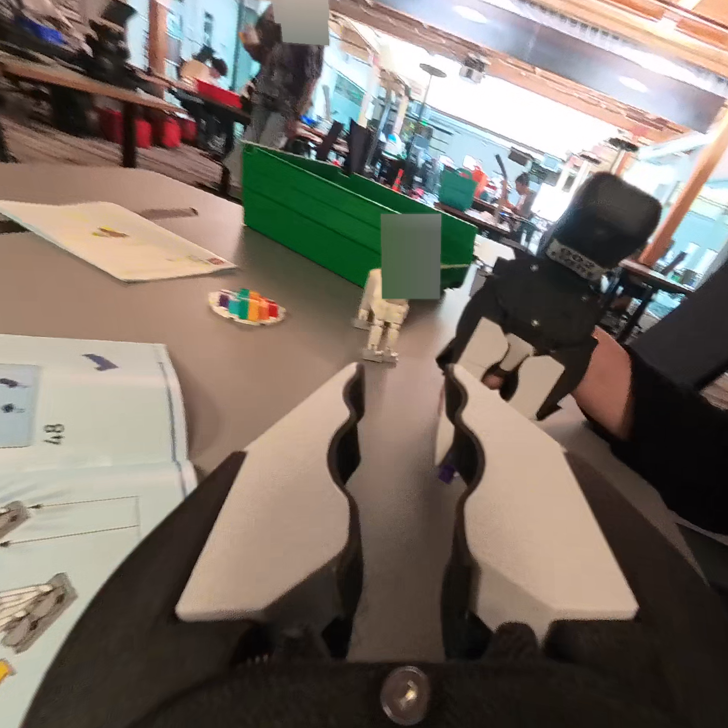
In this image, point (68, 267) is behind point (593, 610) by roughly 12.5 in.
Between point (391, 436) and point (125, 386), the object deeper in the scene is point (391, 436).
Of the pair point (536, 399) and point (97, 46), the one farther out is point (97, 46).
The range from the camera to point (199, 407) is 10.2 in.
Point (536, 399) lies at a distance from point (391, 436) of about 3.9 in.
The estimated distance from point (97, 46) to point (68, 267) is 135.1 in.
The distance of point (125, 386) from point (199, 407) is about 1.6 in.
